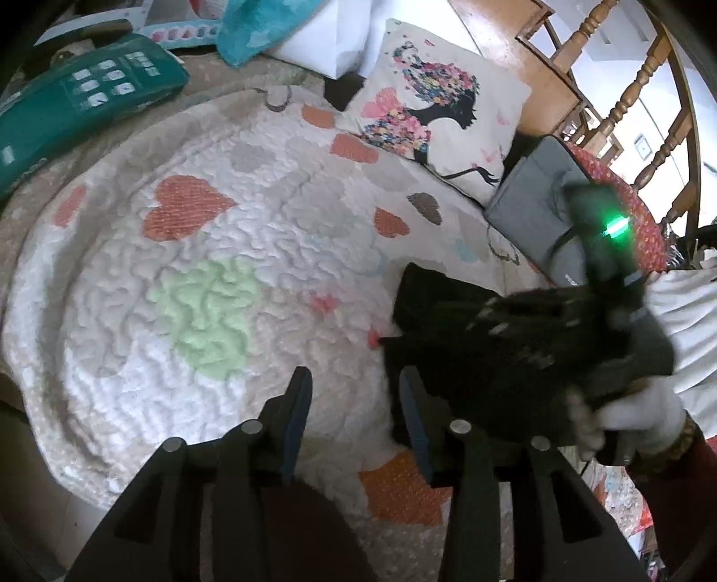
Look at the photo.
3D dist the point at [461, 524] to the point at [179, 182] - 13 in
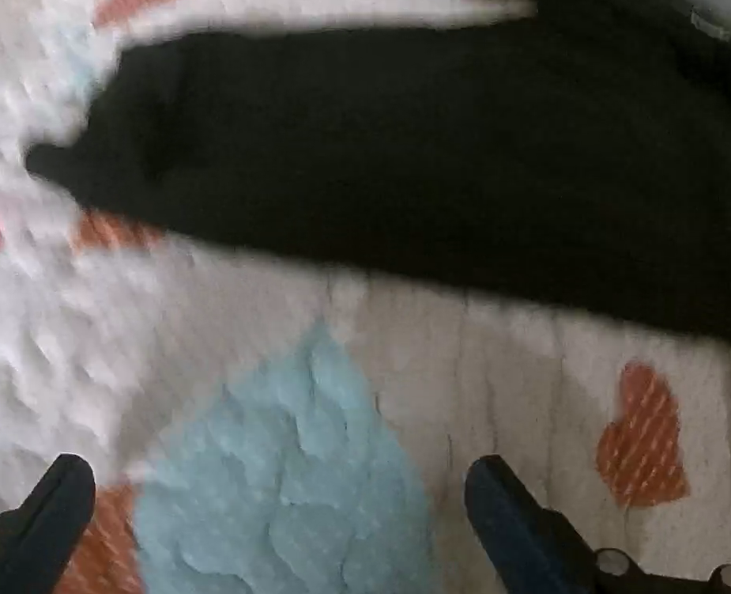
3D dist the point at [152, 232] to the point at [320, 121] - 3 in
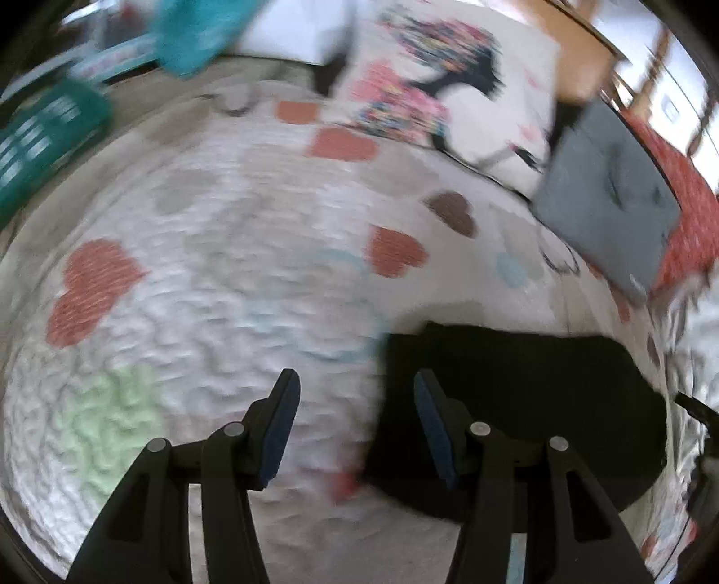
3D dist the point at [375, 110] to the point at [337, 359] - 14 in
